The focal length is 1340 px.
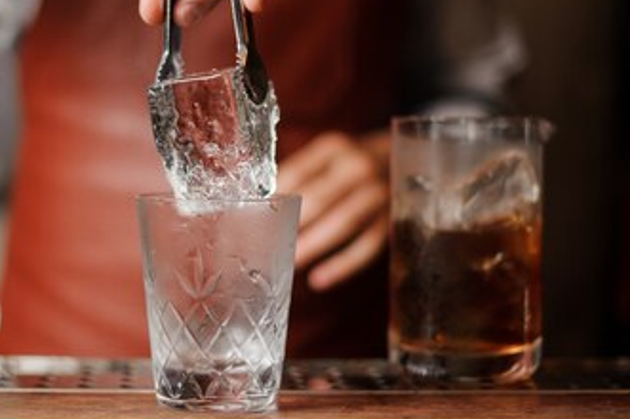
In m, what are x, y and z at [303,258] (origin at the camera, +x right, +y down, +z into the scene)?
(-0.01, 0.06, 1.54)

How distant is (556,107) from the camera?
287 centimetres

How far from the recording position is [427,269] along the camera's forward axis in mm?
1034

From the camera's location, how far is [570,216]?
2.88 m

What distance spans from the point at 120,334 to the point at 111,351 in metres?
0.03

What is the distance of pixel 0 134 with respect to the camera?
271 cm

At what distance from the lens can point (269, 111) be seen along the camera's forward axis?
0.98m

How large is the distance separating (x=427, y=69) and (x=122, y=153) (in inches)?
20.3

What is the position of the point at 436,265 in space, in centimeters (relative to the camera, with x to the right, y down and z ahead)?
(9, 4, 103)

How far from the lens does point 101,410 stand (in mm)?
926

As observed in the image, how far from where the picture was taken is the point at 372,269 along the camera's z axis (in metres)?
1.83

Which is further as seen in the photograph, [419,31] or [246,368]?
[419,31]

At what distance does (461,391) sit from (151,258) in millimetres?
276

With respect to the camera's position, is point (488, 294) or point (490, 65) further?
point (490, 65)

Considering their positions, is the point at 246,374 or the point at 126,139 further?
the point at 126,139

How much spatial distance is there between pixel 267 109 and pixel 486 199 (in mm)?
188

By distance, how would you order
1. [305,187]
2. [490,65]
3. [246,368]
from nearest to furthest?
[246,368]
[305,187]
[490,65]

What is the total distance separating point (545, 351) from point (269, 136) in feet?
6.27

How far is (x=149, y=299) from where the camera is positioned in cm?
91

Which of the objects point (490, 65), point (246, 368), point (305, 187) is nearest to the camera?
point (246, 368)

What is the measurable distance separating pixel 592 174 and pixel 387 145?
49.8 inches

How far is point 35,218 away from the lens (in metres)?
1.81

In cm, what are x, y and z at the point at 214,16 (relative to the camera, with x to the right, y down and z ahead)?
(-13, -25, 170)
